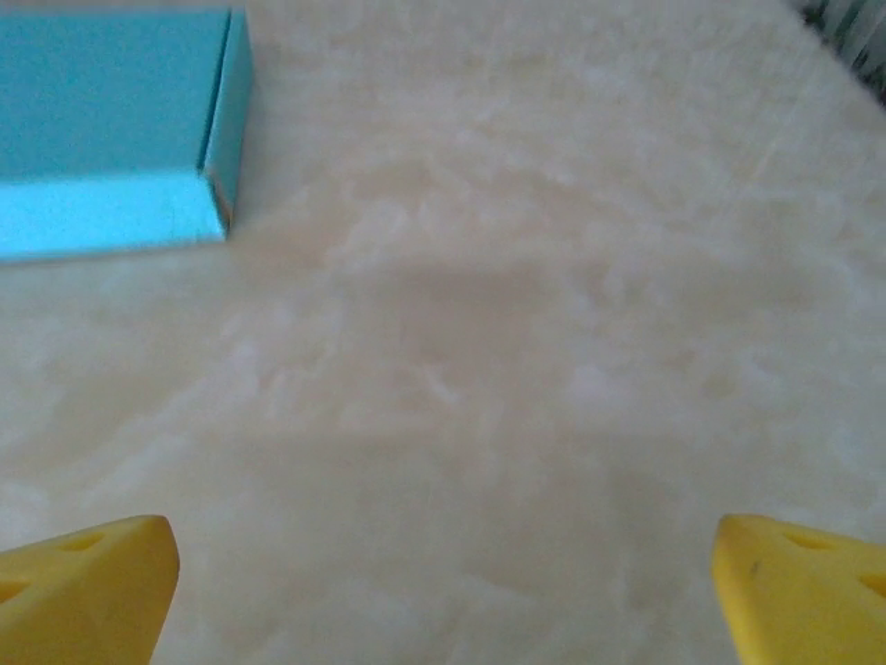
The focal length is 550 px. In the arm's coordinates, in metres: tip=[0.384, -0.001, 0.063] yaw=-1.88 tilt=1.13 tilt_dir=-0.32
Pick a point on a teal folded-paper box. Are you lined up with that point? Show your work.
Teal folded-paper box: at (125, 103)
Going straight down, the gripper lands at: (441, 614)
Error right in the image ≈ -0.123 m
Error up in the image ≈ 0.173 m
Image right, in the arm's axes = (cos(yaw), sin(yaw)) = (cos(-1.88), sin(-1.88)) = (-0.304, -0.953)
Image up, in the arm's axes = (-sin(yaw), cos(yaw)) = (0.953, -0.304)
Move = error right · image right + error up · image up = -0.123 · (-0.304, -0.953) + 0.173 · (0.953, -0.304) = (0.202, 0.065) m
Target = tip + move = (0.384, -0.001) + (0.202, 0.065) = (0.586, 0.064) m
Length of the move = √(0.202² + 0.065²) = 0.212 m
Lined up (within 0.02 m)? 0.212 ≥ 0.02, so no
